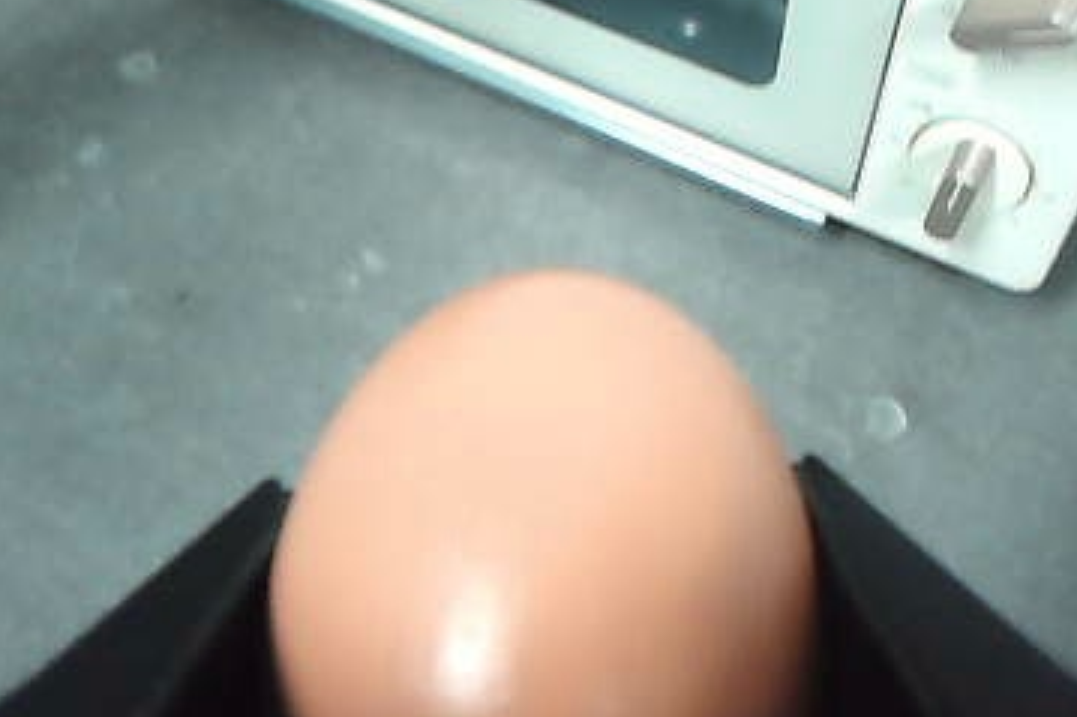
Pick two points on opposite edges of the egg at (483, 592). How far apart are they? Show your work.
Physical size ≈ 3.9 cm
Endpoints: (271, 592), (814, 592)
Apparent size = 814 - 271 = 543 px
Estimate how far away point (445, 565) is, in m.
0.087
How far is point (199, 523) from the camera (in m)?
0.431
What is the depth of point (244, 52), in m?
0.552
